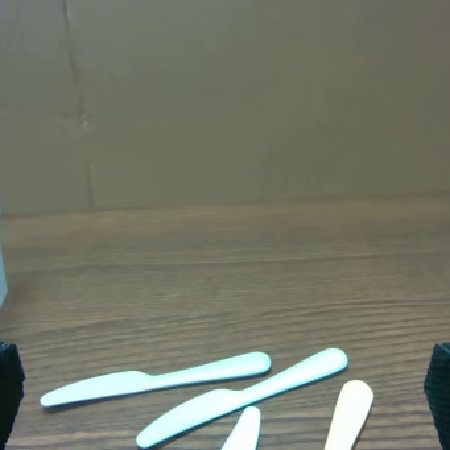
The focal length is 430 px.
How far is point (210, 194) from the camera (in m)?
0.63
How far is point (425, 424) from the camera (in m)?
0.29
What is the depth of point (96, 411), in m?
0.31
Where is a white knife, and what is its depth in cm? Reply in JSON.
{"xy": [123, 383], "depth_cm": 32.7}
